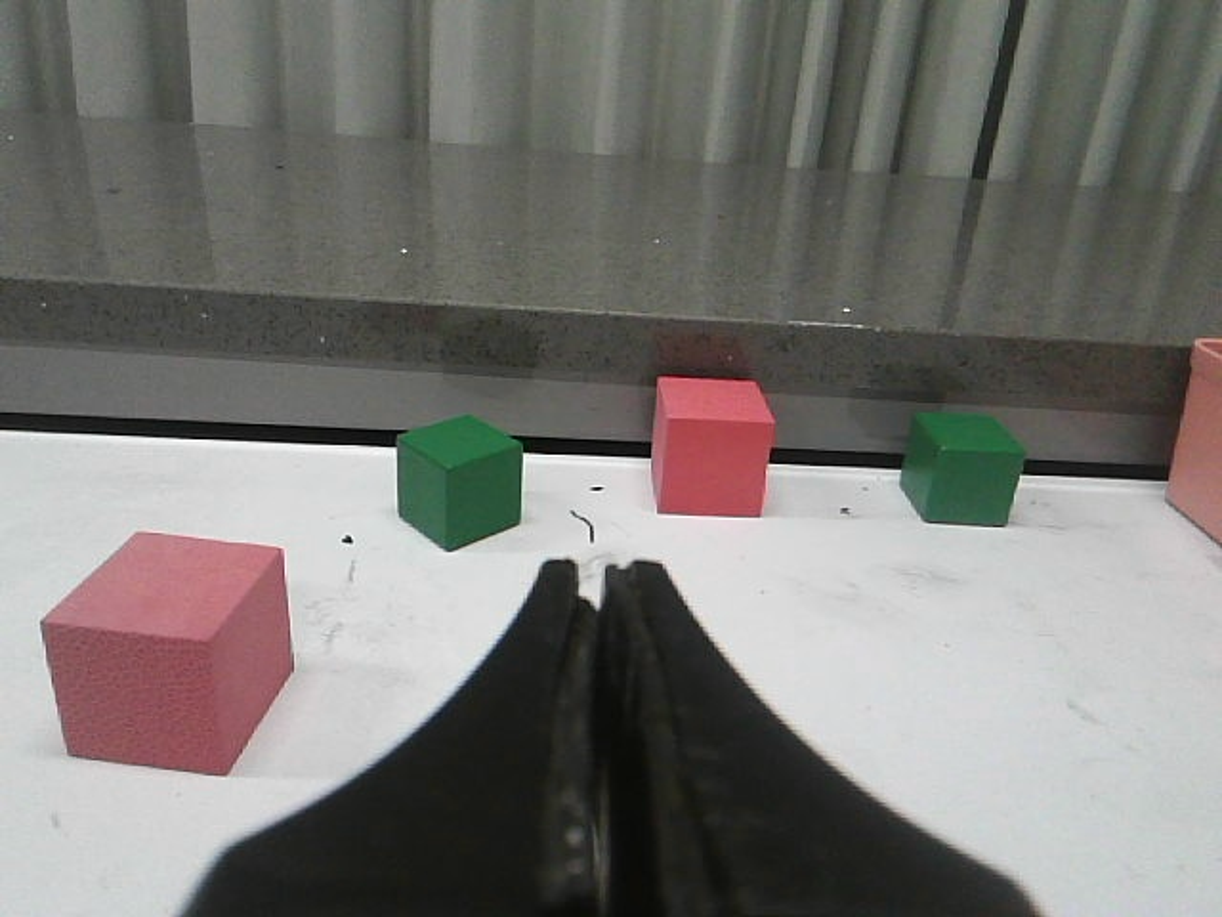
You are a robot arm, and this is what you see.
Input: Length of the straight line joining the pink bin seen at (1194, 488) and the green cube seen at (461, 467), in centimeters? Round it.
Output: 43
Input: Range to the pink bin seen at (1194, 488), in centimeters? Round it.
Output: 56
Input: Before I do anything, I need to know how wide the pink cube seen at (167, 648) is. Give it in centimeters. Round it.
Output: 9
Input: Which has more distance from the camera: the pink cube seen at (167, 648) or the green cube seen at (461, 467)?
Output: green cube
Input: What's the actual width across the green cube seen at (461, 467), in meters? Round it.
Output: 0.06
